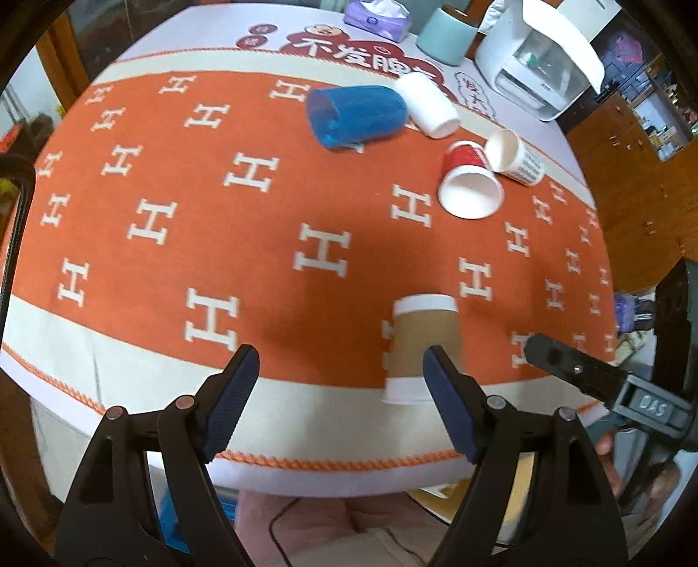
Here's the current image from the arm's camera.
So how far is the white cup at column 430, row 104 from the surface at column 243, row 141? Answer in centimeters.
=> around 24.0 centimeters
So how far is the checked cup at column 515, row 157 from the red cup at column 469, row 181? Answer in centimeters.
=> around 12.7 centimeters
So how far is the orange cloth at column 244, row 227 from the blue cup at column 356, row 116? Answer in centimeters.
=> around 15.9 centimeters
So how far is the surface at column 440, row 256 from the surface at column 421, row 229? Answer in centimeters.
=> around 3.6 centimeters
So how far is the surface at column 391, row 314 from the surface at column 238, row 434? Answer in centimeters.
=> around 17.8 centimeters
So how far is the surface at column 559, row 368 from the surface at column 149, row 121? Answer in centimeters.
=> around 47.0 centimeters
